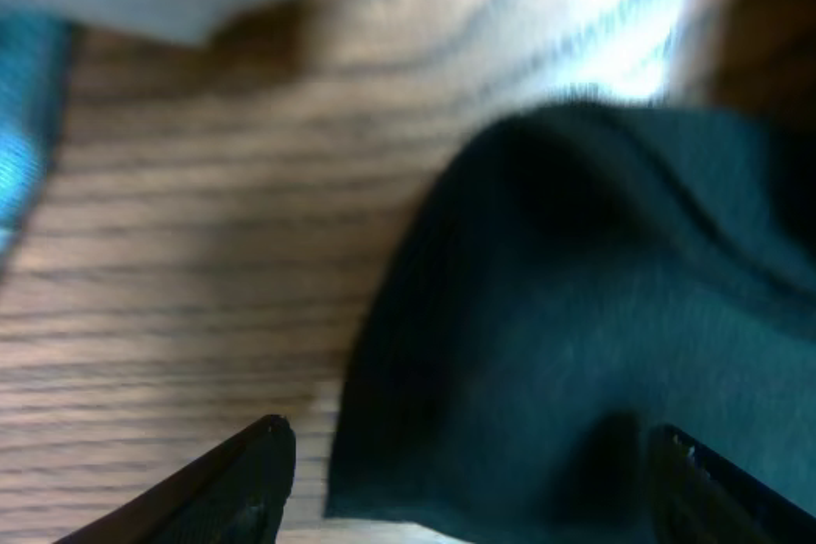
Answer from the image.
**Question:** Poking the fabric seen at (19, 42) so it moves away from the image's vertical centre line: right or left side?
**Answer:** right

**Question:** Suppose the lens faces south horizontally: is the fabric seen at (19, 42) more to the east or west of the image centre?
**Answer:** east

